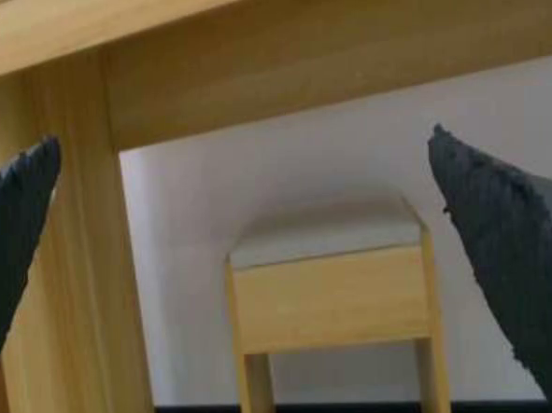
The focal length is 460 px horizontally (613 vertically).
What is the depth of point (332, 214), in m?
0.831
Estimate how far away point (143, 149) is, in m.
1.116
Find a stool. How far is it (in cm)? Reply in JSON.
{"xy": [332, 273], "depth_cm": 73.0}
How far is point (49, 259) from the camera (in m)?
0.775
